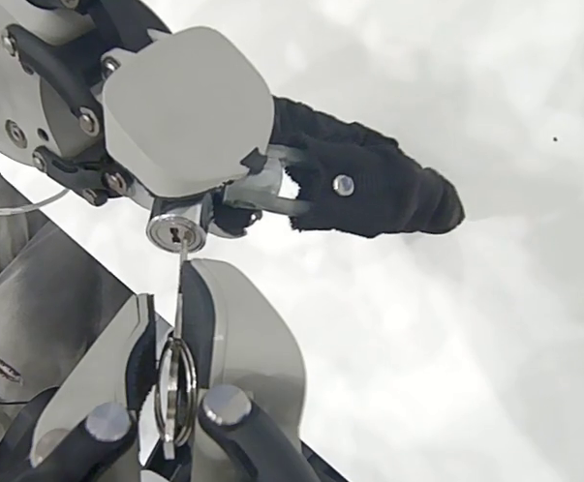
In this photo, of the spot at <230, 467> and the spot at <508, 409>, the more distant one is the spot at <508, 409>.
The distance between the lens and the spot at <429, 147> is 376 millimeters.
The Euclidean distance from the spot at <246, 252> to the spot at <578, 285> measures 252 millimeters.
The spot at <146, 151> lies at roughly 121 millimeters from the camera.
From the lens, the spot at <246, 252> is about 439 millimeters away.
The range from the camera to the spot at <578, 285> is 348 millimeters.
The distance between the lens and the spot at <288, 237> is 423 millimeters.
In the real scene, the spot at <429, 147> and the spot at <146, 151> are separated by 292 millimeters, point to point.
